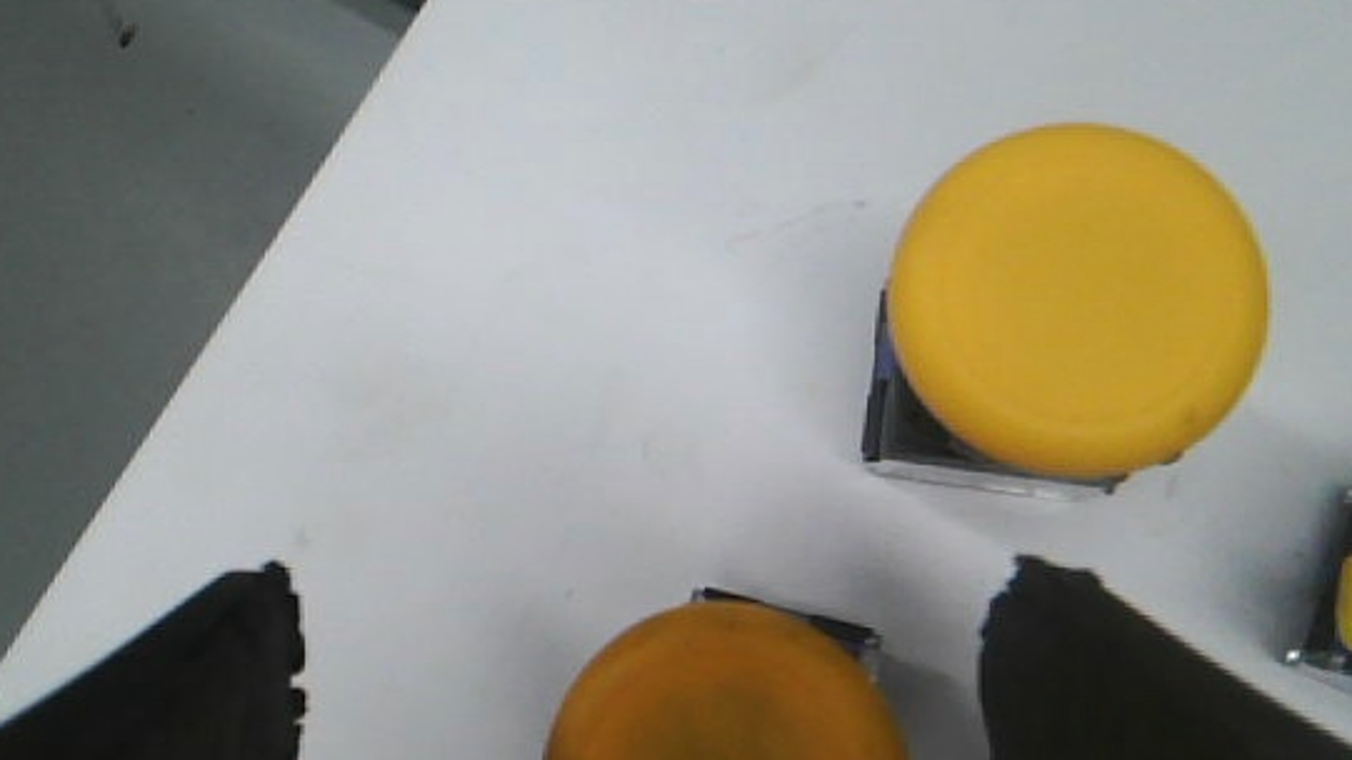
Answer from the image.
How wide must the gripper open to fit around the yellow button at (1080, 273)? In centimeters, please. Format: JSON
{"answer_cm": 3.9}
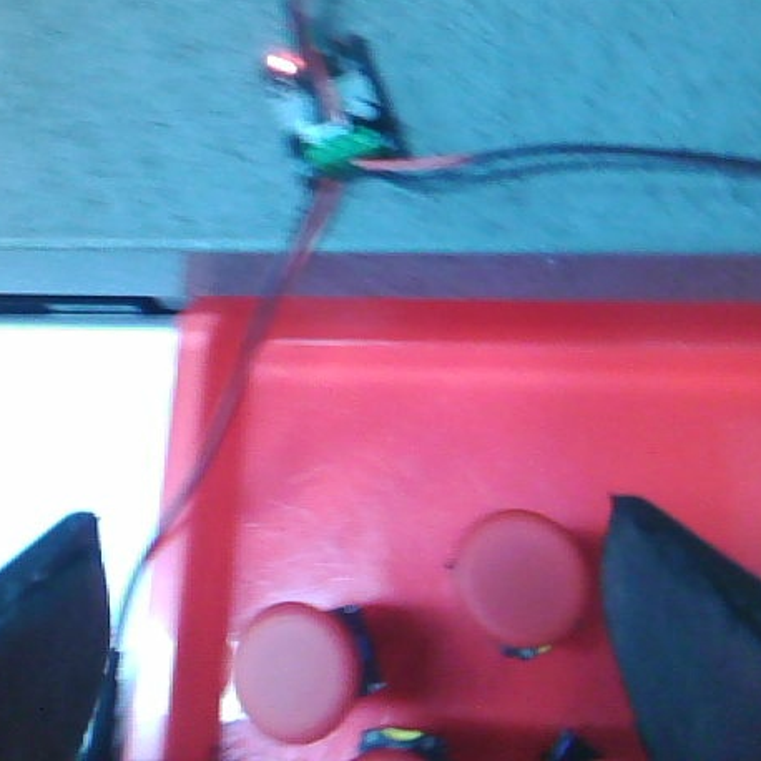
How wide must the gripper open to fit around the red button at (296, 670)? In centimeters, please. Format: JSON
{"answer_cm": 3.5}
